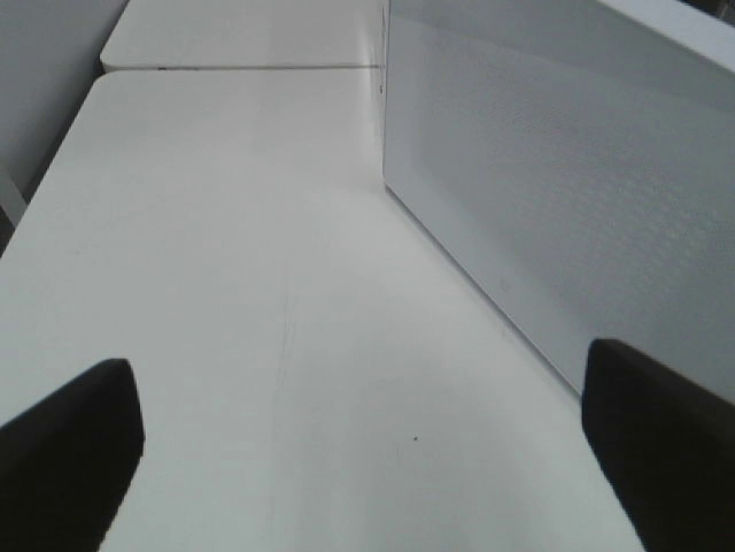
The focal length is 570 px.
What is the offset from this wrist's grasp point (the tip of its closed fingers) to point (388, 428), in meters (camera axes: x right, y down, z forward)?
(0.016, 0.090, 0.270)

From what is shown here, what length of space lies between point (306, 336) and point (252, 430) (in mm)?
82

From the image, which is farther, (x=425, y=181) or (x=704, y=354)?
(x=425, y=181)

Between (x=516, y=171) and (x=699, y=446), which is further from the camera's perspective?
(x=516, y=171)

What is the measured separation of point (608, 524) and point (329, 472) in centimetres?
17.5

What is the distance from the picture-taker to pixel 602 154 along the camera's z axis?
11.97 inches

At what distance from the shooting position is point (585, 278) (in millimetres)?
352

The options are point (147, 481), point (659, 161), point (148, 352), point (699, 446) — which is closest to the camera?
point (699, 446)

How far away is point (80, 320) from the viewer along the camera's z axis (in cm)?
45.3

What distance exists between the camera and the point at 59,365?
1.396 feet

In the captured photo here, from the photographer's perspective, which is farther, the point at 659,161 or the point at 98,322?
the point at 98,322

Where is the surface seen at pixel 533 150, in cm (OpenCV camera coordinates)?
(10.3, -6.2, 35.0)

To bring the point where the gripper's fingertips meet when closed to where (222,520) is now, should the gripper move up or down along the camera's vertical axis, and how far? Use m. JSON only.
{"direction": "down", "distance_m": 0.134}

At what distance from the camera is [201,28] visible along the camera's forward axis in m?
0.77

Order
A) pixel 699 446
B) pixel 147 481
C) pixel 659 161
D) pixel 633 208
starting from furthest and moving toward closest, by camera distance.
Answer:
pixel 147 481 → pixel 633 208 → pixel 659 161 → pixel 699 446

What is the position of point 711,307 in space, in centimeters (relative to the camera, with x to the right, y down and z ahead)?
(16.9, 2.8, 27.9)

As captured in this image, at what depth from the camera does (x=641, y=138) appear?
27.9 centimetres

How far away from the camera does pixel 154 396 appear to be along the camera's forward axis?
40.8cm

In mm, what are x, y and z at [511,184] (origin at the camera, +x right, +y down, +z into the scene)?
(98, -45, 382)

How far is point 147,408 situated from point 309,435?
11.7cm

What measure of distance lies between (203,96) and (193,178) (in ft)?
0.48

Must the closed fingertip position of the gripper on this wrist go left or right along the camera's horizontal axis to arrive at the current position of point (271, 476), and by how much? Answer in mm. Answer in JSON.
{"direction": "left", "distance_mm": 61}

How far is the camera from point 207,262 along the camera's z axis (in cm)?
49.2

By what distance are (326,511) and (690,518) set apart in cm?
30.2

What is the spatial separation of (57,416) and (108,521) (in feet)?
0.09

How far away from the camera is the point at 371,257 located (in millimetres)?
496

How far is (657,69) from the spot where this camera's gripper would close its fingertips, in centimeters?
22.1
